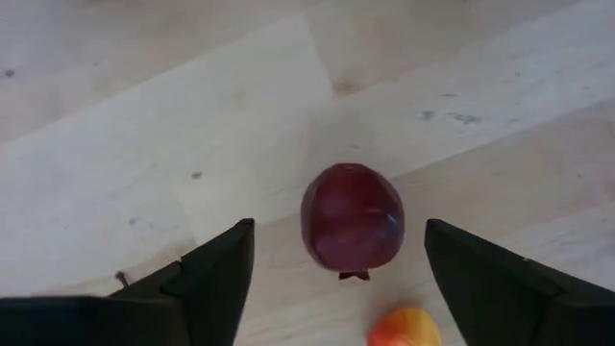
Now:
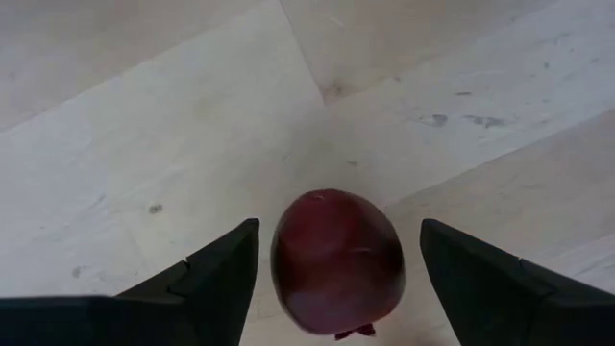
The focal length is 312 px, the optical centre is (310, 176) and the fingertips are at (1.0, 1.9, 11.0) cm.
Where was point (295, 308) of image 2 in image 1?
[320, 248]
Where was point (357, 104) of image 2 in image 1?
[362, 99]
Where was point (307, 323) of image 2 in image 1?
[327, 261]
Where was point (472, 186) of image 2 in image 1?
[453, 170]
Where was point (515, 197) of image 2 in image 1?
[488, 181]
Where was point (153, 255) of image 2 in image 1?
[193, 213]
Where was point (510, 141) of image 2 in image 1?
[486, 135]
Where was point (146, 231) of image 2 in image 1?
[188, 193]
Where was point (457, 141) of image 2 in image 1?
[442, 133]
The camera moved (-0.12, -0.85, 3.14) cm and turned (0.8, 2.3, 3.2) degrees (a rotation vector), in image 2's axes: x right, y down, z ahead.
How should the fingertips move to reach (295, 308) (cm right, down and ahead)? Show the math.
In image 1: (320, 248)
Lens distortion: small
With the camera's turn undone = (320, 248) rotated by (-0.8, -2.3, -3.2) degrees = (312, 252)
Disparity in y = 252 - 308 = -56 px
Pixels from centre = 252 - 176 = 76 px
Depth = (focal length × move down - pixels from centre × move ahead) / disparity = (312 × (-0.85) - 76 × 3.14) / (-56) = (-265.2 - 238.64) / (-56) = -503.84 / (-56) = 9.0 cm
Right of the camera = (x - centre x) × depth / focal length = (295 - 310) × 9.0 / 312 = -0.4 cm
Down from the camera = (y - centre y) × depth / focal length = (308 - 176) × 9.0 / 312 = 3.8 cm
From the fingertips = (right, down, depth) - fingertips = (-0.4, 3.8, 9.0) - (1.0, 1.9, 11.0) = (-1.4, 1.9, -2.0) cm
Between the fingers? maybe
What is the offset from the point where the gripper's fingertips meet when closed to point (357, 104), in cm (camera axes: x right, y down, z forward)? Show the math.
In image 1: (362, 99)
Lens distortion: small
With the camera's turn undone = (362, 99) rotated by (-0.8, -2.3, -3.2) degrees = (345, 102)
Disparity in x = 345 - 357 = -12 px
Pixels from centre = 345 - 310 = 35 px
Depth = (focal length × move right - pixels from centre × move ahead) / disparity = (312 × (-0.12) - 35 × 3.14) / (-12) = (-37.44 - 109.9) / (-12) = -147.34 / (-12) = 12.3 cm
Right of the camera = (x - centre x) × depth / focal length = (357 - 310) × 12.3 / 312 = 1.9 cm
Down from the camera = (y - centre y) × depth / focal length = (104 - 176) × 12.3 / 312 = -2.8 cm
From the fingertips = (right, down, depth) - fingertips = (1.9, -2.8, 12.3) - (1.0, 1.9, 11.0) = (0.9, -4.7, 1.3) cm
Between the fingers? no
